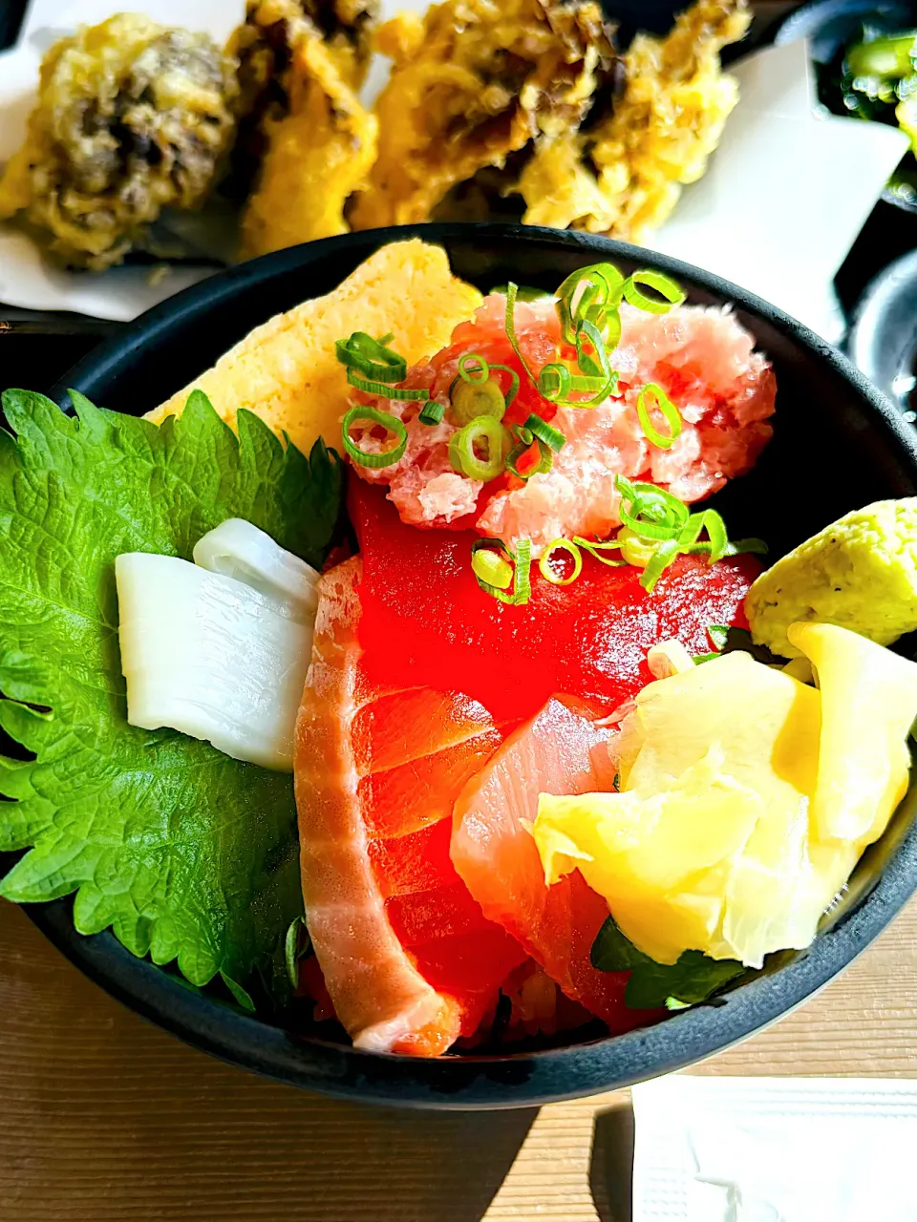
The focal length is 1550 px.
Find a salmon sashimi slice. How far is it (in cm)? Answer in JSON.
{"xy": [390, 843], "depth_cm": 22.9}
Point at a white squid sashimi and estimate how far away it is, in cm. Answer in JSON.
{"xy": [218, 641], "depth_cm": 24.3}
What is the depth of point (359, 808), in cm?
23.2
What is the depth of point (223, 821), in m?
0.238
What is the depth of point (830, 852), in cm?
21.0
